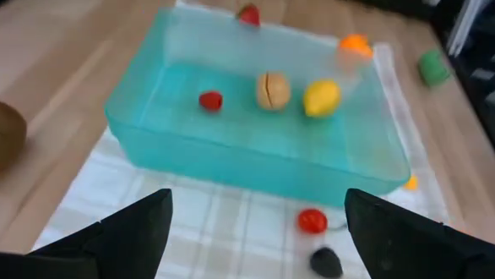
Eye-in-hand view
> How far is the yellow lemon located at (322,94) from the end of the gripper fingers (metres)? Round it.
0.25 m
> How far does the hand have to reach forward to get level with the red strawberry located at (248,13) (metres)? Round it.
0.36 m
